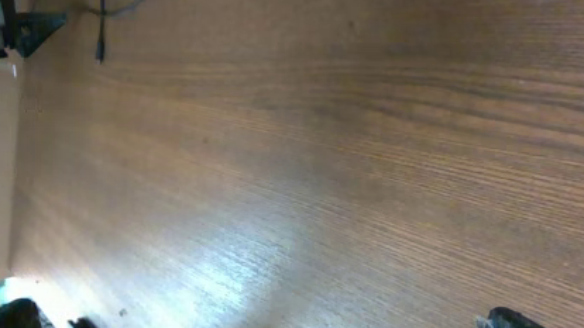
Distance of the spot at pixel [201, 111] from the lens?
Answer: 430mm
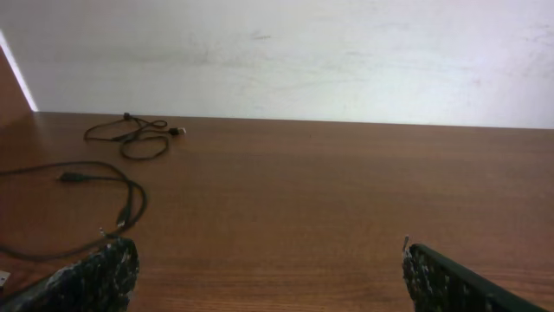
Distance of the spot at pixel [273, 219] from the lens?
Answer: 351mm
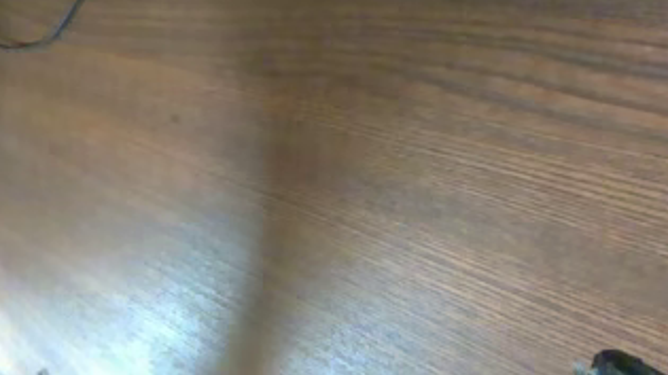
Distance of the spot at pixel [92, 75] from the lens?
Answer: 485mm
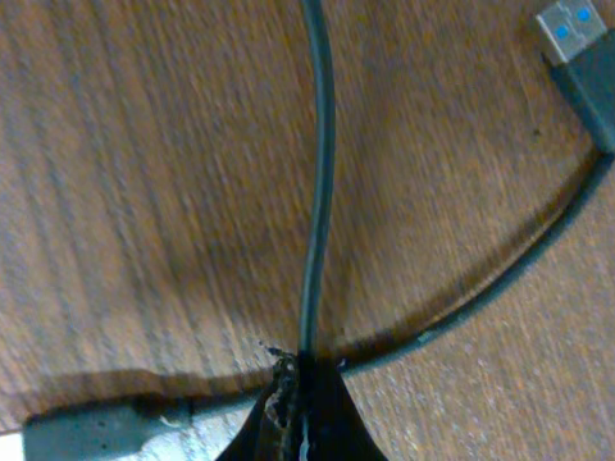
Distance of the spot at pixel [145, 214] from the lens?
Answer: 92mm
